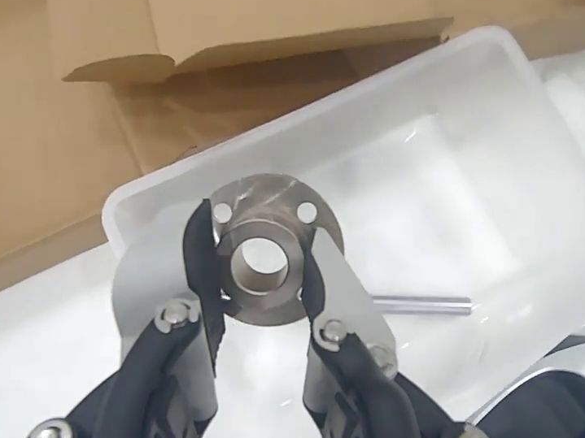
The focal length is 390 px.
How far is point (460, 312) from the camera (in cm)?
31.6
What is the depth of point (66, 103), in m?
0.365
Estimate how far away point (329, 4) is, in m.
0.285
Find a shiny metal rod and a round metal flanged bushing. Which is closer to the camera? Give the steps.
Shiny metal rod: pixel (393, 305), depth ≈ 32.3 cm
Round metal flanged bushing: pixel (277, 209), depth ≈ 13.3 cm
Compare the depths: 13.3 < 32.3
Closer: round metal flanged bushing
